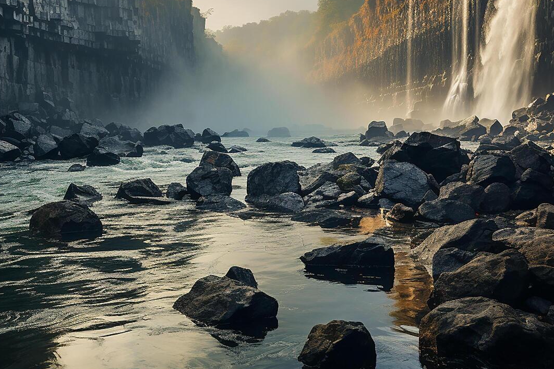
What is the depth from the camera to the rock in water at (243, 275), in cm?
616.0
